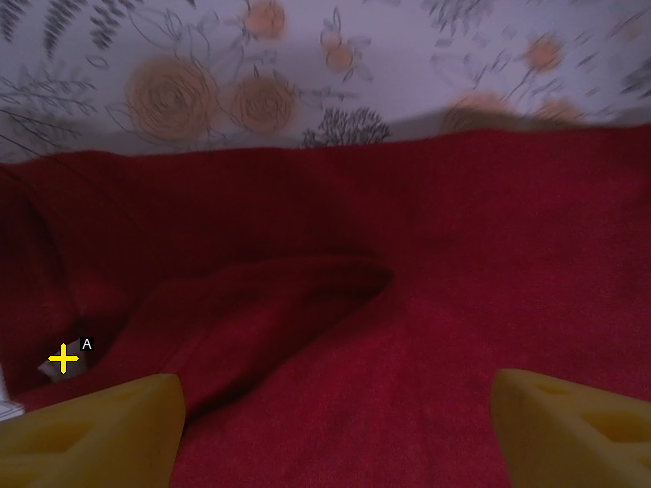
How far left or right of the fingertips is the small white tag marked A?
Roughly 10.7cm left for the small white tag marked A.

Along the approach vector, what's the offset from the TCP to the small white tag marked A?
Approx. 5.0cm.

